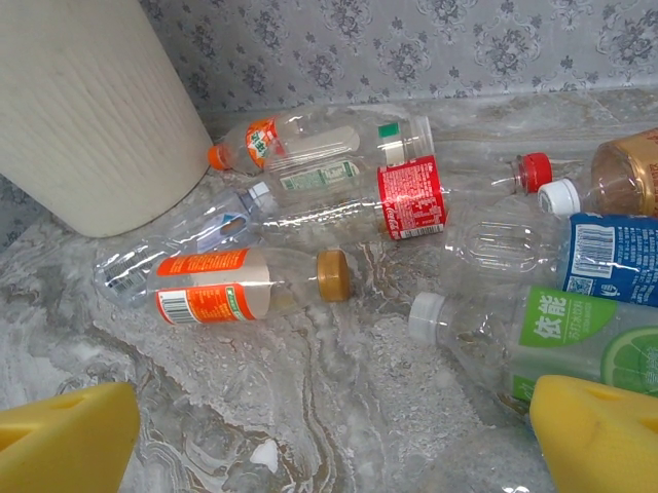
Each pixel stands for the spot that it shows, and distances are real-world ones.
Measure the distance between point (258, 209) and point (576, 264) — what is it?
259mm

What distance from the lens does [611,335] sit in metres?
0.192

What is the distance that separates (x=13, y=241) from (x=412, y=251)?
624 millimetres

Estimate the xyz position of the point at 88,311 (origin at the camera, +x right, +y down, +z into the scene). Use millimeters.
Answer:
(-253, 68, 417)

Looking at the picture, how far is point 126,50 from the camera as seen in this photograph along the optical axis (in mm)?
395

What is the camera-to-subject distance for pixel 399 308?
305 millimetres

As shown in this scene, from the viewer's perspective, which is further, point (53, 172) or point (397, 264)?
point (53, 172)

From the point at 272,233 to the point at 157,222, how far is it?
184 millimetres

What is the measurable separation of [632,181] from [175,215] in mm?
445

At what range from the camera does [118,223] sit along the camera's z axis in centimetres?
47.6

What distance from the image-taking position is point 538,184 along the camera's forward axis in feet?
0.977

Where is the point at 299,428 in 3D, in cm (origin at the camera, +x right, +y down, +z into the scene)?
(-2.1, 12.2, 26.8)

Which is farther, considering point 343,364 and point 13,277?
point 13,277

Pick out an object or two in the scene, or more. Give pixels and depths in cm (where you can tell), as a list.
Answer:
- crumpled clear bottle (190,231)
- blue-label bottle (612,258): 21.2 cm
- orange-label bottle (221,289): 30.2 cm
- green-label bottle (545,340): 20.1 cm
- red-label bottle (411,196): 30.2 cm
- orange-capped bottle (268,144): 43.9 cm

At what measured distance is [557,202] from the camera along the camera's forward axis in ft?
0.887

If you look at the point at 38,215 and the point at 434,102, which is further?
the point at 38,215

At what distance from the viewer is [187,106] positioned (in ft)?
1.625

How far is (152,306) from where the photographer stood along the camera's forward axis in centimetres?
32.0
